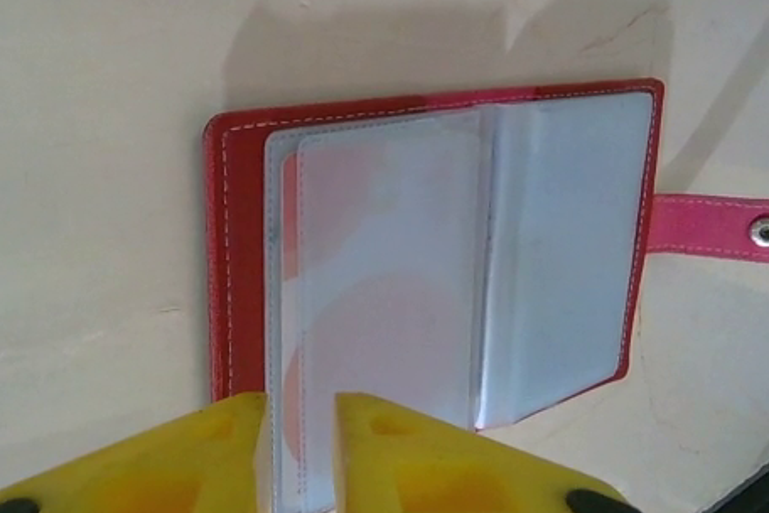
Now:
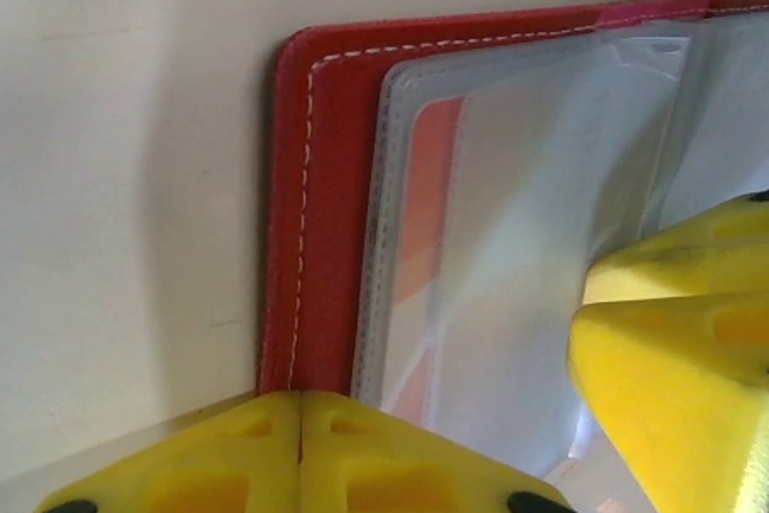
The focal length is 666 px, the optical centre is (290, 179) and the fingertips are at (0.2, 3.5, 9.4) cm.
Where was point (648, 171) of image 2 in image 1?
[482, 206]
